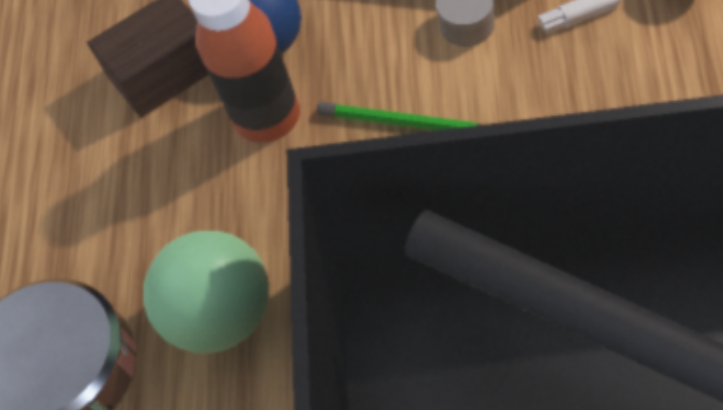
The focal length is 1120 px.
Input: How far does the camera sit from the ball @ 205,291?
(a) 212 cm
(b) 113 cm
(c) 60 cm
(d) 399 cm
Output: (c)
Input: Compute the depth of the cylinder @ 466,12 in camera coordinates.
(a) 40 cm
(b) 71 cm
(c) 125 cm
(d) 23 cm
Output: (b)
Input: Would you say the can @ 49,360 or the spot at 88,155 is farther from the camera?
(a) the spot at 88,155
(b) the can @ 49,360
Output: (a)
